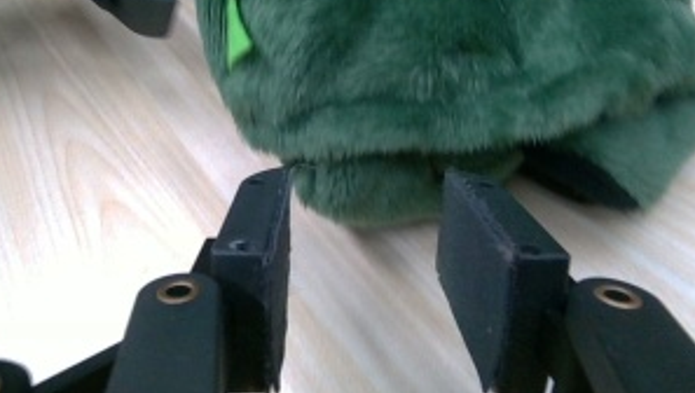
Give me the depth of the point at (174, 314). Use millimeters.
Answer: 61 mm
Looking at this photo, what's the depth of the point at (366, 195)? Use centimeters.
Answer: 14.6 cm
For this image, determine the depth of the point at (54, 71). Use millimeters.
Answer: 239 mm
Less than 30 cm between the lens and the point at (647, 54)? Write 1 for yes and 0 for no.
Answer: 1
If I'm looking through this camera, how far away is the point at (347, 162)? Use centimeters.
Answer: 14.1 cm
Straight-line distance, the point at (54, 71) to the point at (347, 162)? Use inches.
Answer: 7.2 in
